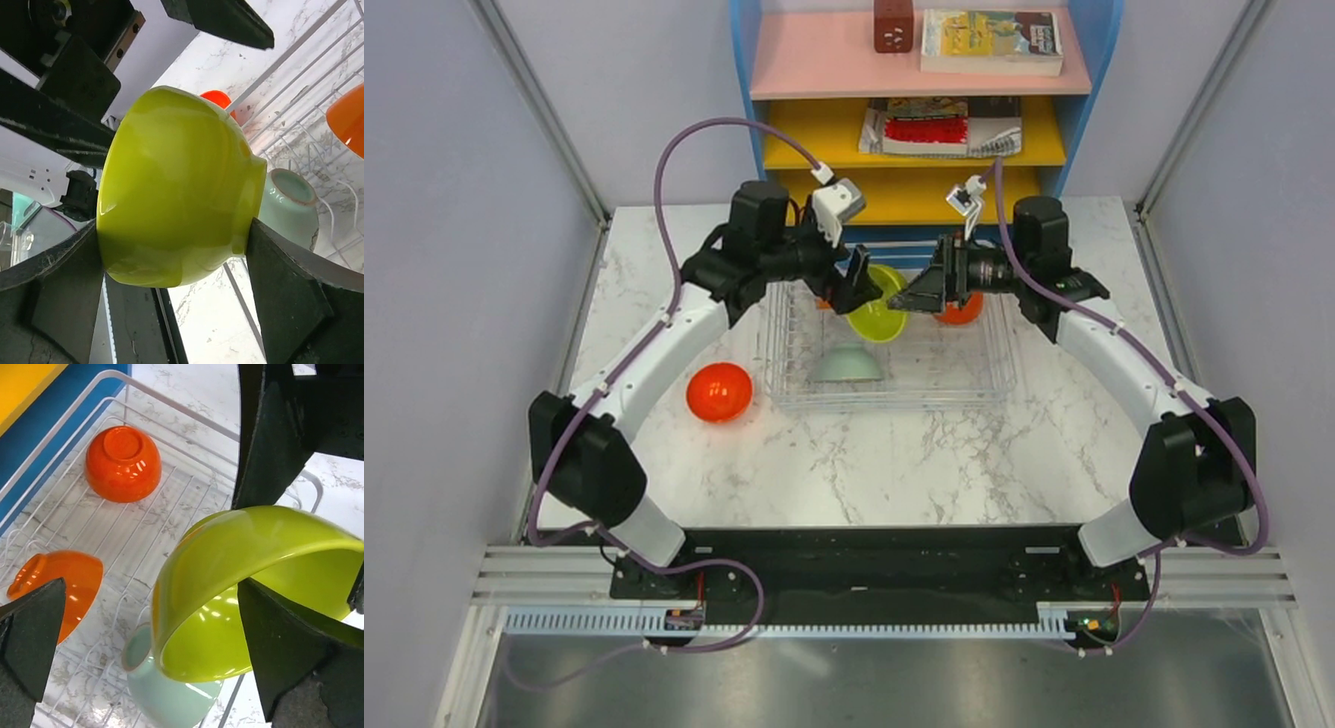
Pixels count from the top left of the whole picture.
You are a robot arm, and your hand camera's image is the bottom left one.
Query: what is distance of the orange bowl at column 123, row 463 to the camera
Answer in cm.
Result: 37.1 centimetres.
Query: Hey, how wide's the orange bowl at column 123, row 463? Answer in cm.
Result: 9.9 centimetres.
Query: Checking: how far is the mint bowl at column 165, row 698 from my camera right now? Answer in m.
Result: 0.266 metres.
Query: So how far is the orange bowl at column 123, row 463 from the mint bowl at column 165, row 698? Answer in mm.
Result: 267 millimetres.
